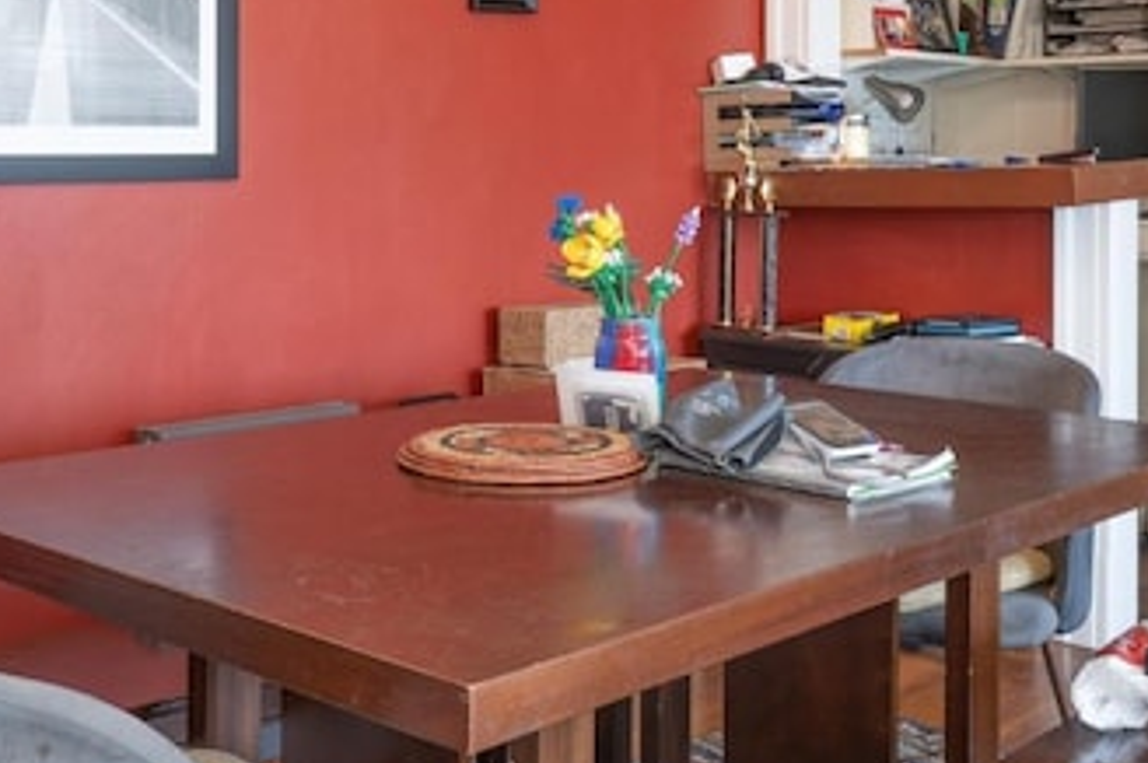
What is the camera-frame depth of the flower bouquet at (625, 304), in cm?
203.9
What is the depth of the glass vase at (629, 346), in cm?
206.1
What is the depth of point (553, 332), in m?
3.46
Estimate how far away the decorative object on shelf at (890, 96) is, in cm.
522.3
